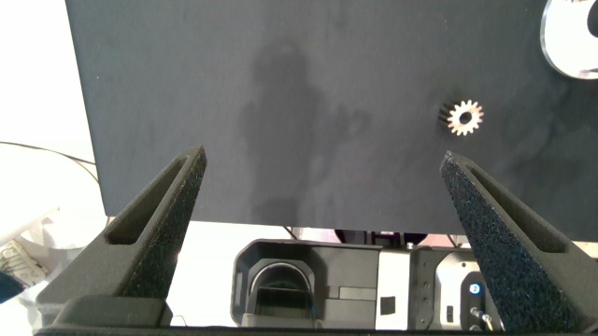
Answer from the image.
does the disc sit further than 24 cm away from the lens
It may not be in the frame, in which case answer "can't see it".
Yep.
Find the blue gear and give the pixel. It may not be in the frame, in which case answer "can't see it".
can't see it
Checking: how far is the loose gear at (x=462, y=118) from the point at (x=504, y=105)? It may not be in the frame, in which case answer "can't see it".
6.1 cm.
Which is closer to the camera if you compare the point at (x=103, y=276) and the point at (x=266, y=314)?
The point at (x=103, y=276).
